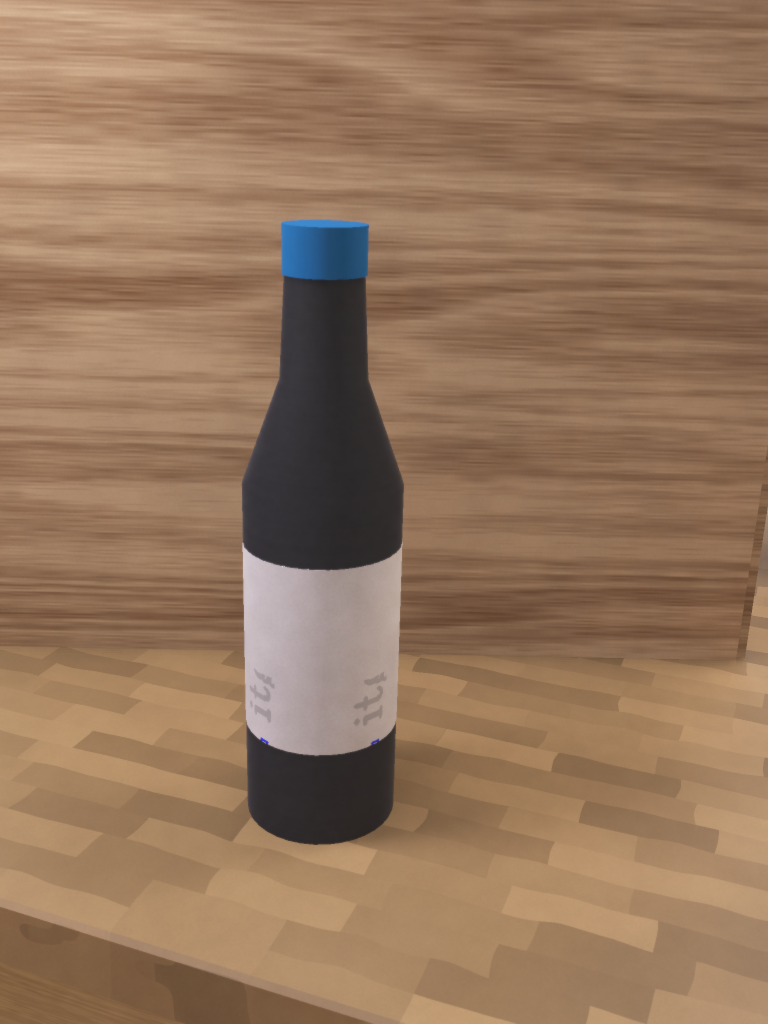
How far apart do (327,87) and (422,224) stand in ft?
0.239

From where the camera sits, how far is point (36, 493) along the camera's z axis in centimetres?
54.4

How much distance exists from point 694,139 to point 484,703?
10.98 inches

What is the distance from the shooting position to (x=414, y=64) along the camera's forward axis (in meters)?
0.479

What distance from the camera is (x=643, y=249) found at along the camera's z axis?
50.6 centimetres

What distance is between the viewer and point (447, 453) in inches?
21.21

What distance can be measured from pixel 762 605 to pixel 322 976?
0.393m

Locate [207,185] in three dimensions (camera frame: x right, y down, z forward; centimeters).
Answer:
(-8.0, -14.9, 49.6)

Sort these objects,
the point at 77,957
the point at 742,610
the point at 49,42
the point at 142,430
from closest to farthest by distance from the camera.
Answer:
the point at 77,957 → the point at 49,42 → the point at 142,430 → the point at 742,610

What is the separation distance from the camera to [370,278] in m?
0.510

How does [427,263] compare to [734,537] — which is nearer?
[427,263]

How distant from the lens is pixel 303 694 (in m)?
0.400

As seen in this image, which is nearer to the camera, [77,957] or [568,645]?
[77,957]

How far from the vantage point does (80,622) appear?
22.36 inches

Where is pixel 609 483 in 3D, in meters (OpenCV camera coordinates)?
(0.113, -0.014, 0.545)

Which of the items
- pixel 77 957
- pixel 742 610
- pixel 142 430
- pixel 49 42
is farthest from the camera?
pixel 742 610

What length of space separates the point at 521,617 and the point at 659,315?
168 mm

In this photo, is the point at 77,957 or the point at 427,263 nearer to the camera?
the point at 77,957

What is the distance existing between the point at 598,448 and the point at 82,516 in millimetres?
260

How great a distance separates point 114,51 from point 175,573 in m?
0.248

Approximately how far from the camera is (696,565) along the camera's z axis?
560 mm

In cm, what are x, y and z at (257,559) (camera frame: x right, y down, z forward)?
(-4.6, 1.7, 39.3)

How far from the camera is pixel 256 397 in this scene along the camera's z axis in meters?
0.529
